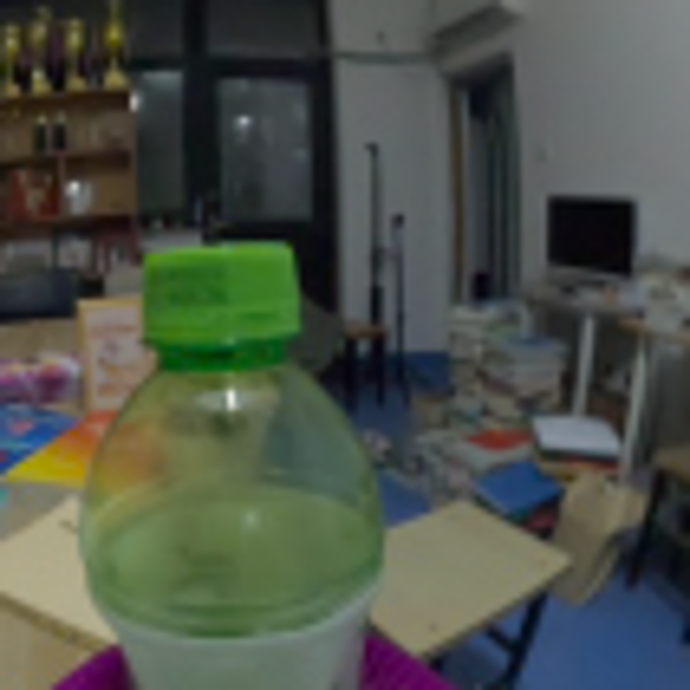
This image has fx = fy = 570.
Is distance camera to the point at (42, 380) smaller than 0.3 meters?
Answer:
no
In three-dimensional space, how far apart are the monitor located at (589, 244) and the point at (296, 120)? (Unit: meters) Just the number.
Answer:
1.93
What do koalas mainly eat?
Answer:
Eucalyptus leaves
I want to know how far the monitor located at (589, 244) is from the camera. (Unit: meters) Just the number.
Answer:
2.35
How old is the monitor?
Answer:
I can't tell the monitor's age from the photo.
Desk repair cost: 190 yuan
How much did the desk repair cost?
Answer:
The desk repair cost 190 yuan.
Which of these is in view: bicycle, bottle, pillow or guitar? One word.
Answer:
Bottle
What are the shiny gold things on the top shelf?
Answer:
Trophies
